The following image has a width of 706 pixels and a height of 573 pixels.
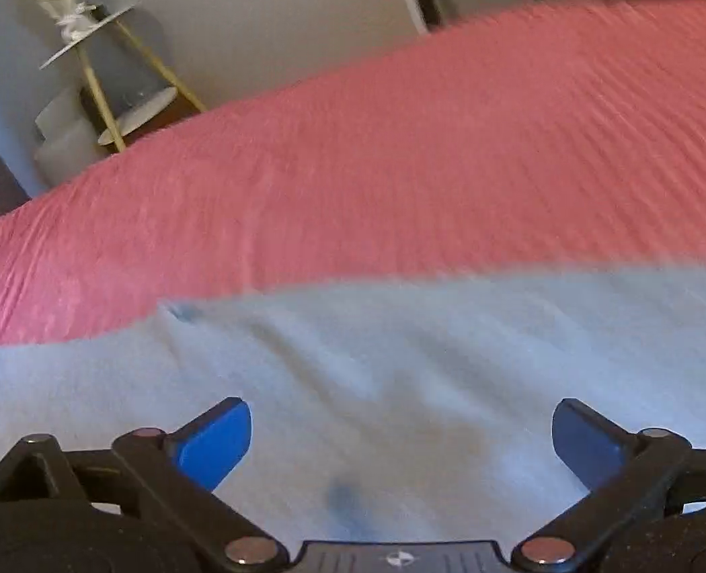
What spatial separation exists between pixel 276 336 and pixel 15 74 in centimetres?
250.5

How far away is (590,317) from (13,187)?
293.8cm

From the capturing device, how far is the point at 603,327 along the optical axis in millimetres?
196

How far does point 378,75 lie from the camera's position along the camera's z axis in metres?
0.466

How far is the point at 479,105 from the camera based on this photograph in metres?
0.358

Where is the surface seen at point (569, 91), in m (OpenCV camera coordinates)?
(0.158, -0.146, 0.328)

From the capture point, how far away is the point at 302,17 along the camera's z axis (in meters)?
1.674

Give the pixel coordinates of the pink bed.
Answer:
(528, 134)

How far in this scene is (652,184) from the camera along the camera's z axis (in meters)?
0.237

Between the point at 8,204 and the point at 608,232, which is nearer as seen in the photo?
the point at 608,232

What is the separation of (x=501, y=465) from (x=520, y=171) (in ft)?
0.610

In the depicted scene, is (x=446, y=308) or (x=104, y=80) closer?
(x=446, y=308)

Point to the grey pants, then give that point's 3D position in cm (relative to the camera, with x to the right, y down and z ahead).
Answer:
(460, 369), at (4.5, 3.5, 20.6)

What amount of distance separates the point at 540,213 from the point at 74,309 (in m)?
0.392

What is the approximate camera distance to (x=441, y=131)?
349 millimetres

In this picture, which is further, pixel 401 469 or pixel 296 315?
pixel 296 315

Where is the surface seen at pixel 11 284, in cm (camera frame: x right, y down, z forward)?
(-42.8, -0.4, 52.1)

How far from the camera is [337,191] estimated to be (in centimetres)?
34.1

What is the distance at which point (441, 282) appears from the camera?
0.248 metres
